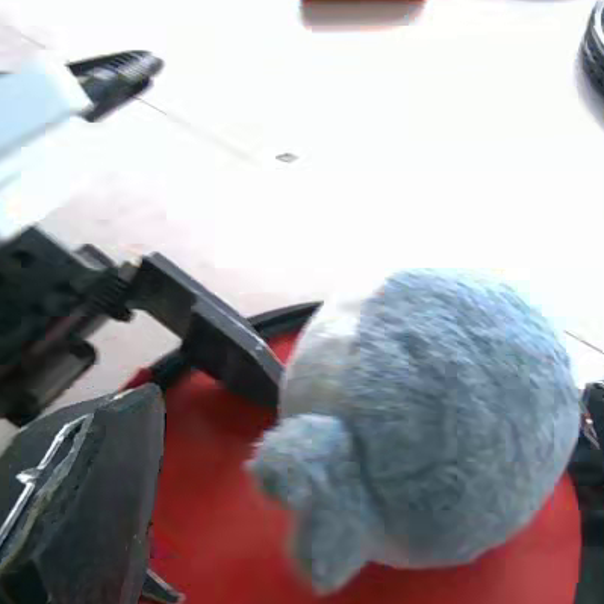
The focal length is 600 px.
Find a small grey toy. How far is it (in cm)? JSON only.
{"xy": [421, 442], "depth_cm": 11.5}
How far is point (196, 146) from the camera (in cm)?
30.1
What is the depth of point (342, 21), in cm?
39.5
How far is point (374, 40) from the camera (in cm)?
37.7
